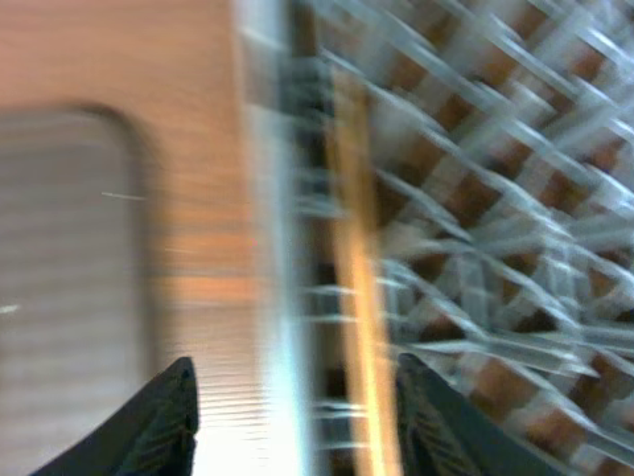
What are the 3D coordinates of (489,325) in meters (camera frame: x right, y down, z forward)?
(0.096, 0.049, 0.247)

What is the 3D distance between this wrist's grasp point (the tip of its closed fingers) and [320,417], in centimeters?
15.1

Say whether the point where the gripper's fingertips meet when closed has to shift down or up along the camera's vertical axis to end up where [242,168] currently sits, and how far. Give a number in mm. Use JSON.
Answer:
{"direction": "up", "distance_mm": 78}

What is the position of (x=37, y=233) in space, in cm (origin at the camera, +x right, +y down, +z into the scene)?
(-17.3, -0.3, 25.3)

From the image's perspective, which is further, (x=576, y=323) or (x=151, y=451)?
(x=576, y=323)

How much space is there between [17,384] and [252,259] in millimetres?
157

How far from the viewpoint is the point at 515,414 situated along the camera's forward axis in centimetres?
24.4

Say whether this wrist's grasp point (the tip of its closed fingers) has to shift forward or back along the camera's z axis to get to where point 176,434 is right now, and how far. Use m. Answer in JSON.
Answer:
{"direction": "back", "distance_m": 0.017}

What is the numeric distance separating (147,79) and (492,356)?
0.884 feet

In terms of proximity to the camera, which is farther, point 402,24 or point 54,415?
point 402,24

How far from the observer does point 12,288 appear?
0.248 meters

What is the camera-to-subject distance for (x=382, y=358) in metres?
0.238

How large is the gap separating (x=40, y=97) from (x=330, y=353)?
0.248 m

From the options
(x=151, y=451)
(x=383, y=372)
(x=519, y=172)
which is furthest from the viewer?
(x=519, y=172)

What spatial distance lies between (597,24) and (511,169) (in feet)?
0.336

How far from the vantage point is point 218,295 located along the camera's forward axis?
25.5 cm

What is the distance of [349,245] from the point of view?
0.810 ft

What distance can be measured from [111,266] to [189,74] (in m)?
0.133

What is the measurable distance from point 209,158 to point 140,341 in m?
0.119

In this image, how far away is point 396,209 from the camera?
10.15 inches

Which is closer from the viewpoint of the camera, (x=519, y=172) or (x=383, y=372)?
(x=383, y=372)

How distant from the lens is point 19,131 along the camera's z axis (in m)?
0.258

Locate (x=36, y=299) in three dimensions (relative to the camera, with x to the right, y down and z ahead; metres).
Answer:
(-0.170, 0.037, 0.248)

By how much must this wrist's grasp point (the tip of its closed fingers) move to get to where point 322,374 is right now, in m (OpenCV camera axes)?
(0.010, 0.040, 0.141)

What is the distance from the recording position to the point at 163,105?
0.888 ft

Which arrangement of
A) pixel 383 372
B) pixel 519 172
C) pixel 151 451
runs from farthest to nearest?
pixel 519 172, pixel 383 372, pixel 151 451

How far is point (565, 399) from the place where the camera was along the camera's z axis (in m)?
0.244
